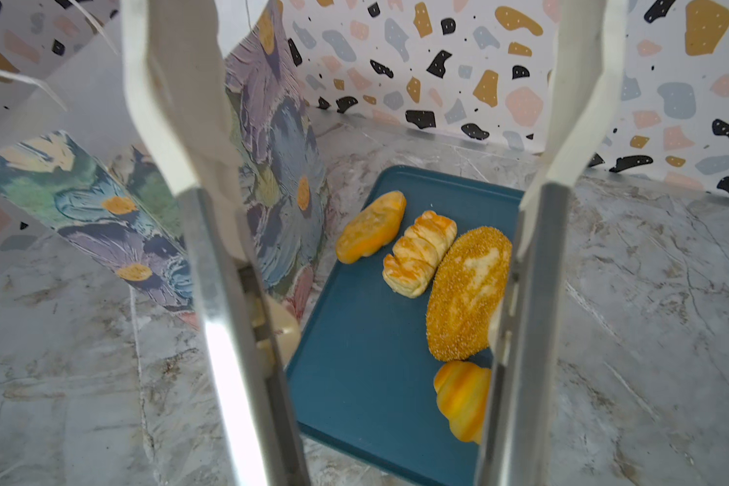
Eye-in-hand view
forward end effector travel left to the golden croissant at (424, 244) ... 30.5 centimeters
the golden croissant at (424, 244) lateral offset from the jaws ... right 3.9 centimeters
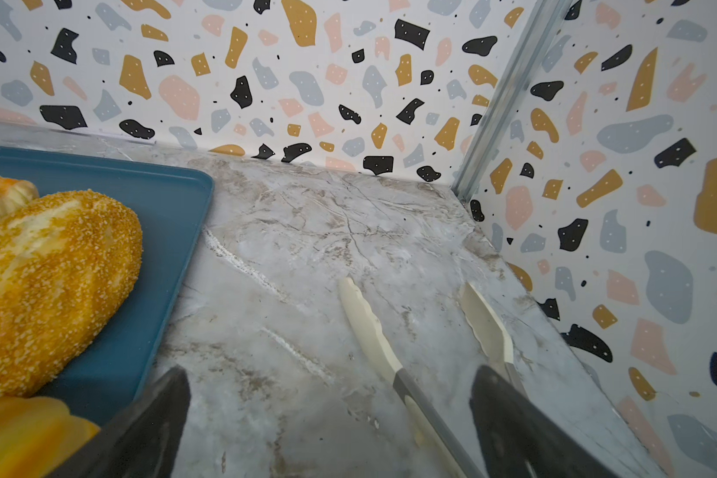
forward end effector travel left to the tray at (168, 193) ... 25.7 centimeters
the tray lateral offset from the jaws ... left 18.7 centimeters
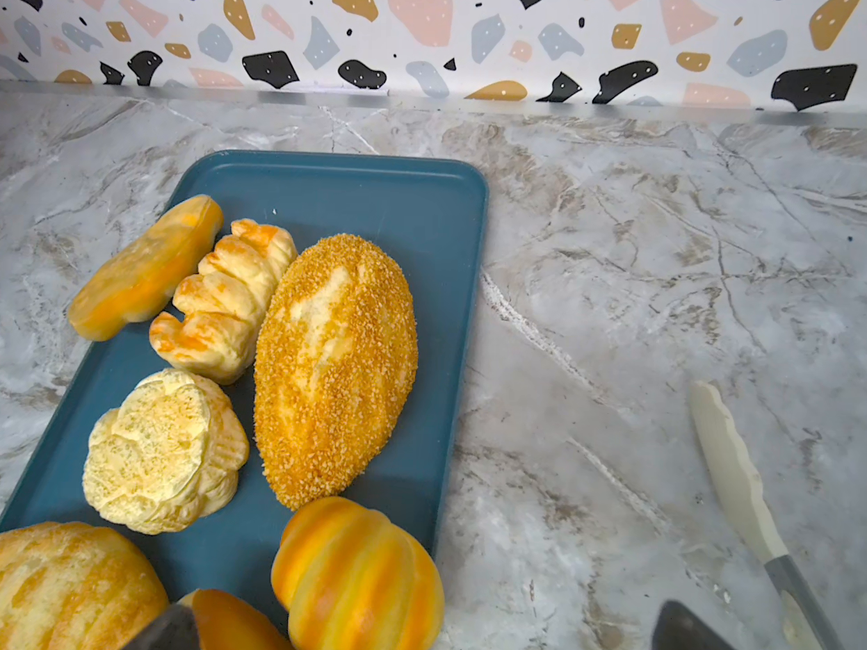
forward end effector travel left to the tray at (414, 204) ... 33.1 centimeters
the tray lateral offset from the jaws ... left 0.4 centimeters
